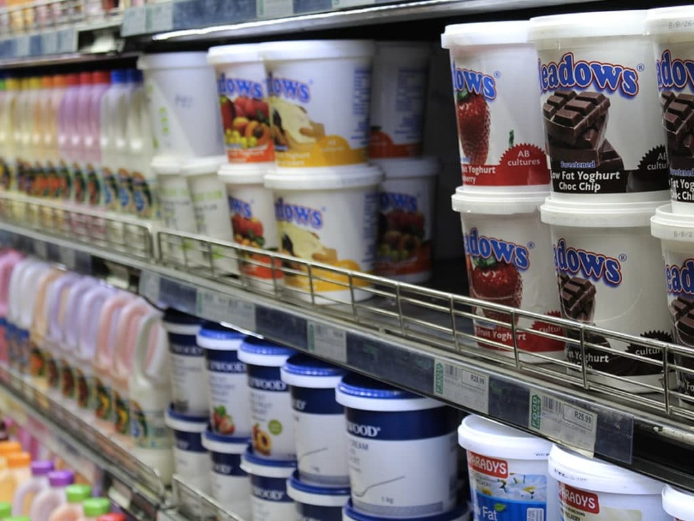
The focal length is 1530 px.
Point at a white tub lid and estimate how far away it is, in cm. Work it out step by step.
Location: (598, 213)
Endpoints: (540, 211), (652, 213)
Size in the image = √((652 − 540)² + (213 − 211)²) = 112 px
Physical size ≈ 8.8 cm
Depth = focal length × physical size ÷ size in the image = 1530 × 8.8 ÷ 112 = 120.2 cm
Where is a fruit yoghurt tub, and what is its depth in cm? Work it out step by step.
Location: (610, 285)
Endpoints: (590, 203), (636, 391)
Size in the image = √((636 − 590)² + (391 − 203)²) = 194 px
Physical size ≈ 15.2 cm
Depth = focal length × physical size ÷ size in the image = 1530 × 15.2 ÷ 194 = 119.9 cm
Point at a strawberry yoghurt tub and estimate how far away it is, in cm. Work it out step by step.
Location: (497, 105)
Endpoints: (483, 23), (509, 185)
Size in the image = √((509 − 483)² + (185 − 23)²) = 164 px
Physical size ≈ 14.3 cm
Depth = focal length × physical size ÷ size in the image = 1530 × 14.3 ÷ 164 = 133.4 cm
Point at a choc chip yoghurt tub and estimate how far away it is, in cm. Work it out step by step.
Location: (600, 105)
Endpoints: (581, 13), (621, 199)
Size in the image = √((621 − 581)² + (199 − 13)²) = 190 px
Physical size ≈ 14.7 cm
Depth = focal length × physical size ÷ size in the image = 1530 × 14.7 ÷ 190 = 118.4 cm
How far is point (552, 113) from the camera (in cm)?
121.0
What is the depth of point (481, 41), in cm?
130.5
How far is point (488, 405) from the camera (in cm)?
127.3
